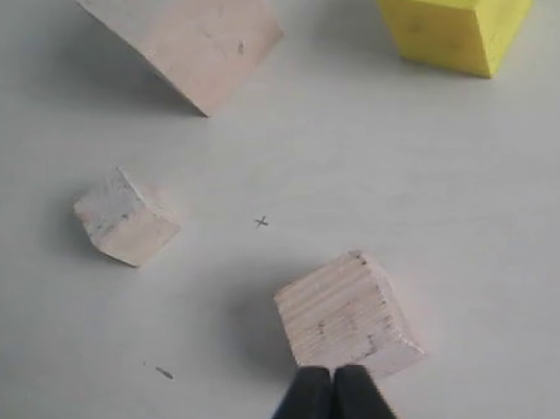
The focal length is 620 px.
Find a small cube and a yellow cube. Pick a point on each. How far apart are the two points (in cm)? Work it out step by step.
Small cube: pixel (127, 223), depth: about 37.3 cm
Yellow cube: pixel (453, 16), depth: about 31.8 cm
Offset across the image: about 21.2 cm
Depth offset = 37.3 - 31.8 = 5.5 cm
Straight-line distance = sqrt(offset across the image^2 + depth offset^2) = sqrt(21.2^2 + 5.5^2) = 21.9 cm
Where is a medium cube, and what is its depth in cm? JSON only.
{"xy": [202, 25], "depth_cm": 38.1}
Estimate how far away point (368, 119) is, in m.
0.38
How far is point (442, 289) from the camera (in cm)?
32.5
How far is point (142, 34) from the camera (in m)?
0.36
